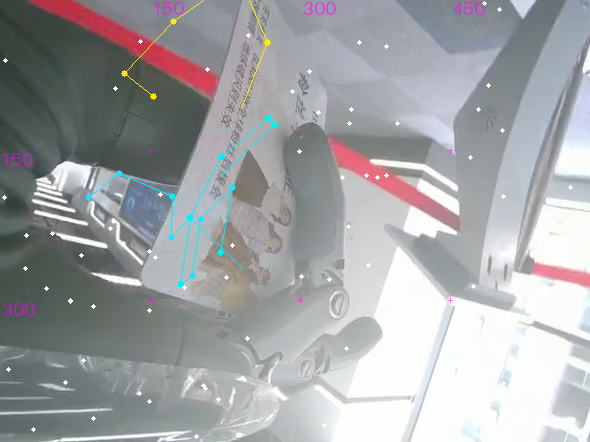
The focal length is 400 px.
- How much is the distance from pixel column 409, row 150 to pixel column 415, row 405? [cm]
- ~223.8 centimeters
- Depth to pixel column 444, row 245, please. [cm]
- ~113.7 centimeters
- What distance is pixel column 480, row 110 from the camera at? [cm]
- ~115.4 centimeters
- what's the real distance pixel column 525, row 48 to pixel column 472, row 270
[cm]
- ~65.7 centimeters
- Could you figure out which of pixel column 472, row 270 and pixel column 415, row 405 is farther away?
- pixel column 415, row 405
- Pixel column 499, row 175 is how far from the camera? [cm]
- ~107.5 centimeters
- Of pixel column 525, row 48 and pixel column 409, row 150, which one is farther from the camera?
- pixel column 409, row 150
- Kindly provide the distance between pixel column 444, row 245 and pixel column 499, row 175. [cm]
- ~24.2 centimeters
